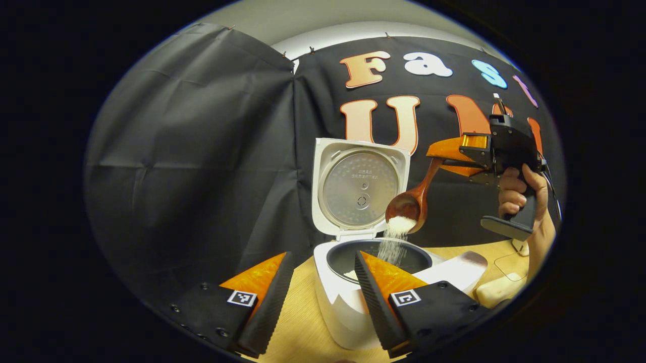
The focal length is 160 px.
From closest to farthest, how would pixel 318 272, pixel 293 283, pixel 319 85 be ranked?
1. pixel 318 272
2. pixel 293 283
3. pixel 319 85

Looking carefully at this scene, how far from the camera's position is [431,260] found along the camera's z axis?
8.18 inches

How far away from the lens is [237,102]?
50.7cm

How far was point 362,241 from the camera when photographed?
0.35m

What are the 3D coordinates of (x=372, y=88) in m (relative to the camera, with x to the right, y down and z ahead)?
(0.213, -0.467, 0.557)

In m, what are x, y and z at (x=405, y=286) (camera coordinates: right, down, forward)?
(0.053, 0.075, 0.075)

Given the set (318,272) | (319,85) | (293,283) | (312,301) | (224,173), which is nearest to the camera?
(318,272)

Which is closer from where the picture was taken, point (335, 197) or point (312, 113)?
point (335, 197)

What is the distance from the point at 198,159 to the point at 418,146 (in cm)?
74.7

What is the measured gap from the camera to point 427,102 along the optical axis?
1.432 ft

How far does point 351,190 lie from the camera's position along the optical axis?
35.2 centimetres

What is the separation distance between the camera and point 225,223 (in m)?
0.50

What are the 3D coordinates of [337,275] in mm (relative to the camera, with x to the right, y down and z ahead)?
(22, 155, 205)

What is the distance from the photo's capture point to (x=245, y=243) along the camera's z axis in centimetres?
55.0

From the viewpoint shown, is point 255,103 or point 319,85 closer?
point 255,103

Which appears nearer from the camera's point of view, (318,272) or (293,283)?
(318,272)

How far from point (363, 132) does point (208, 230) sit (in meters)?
0.72

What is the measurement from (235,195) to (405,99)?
2.520 feet

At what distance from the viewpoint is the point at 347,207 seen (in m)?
0.36

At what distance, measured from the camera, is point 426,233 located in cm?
52.5

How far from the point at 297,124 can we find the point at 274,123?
0.12 m

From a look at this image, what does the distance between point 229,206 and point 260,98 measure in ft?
1.81

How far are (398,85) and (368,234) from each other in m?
0.64
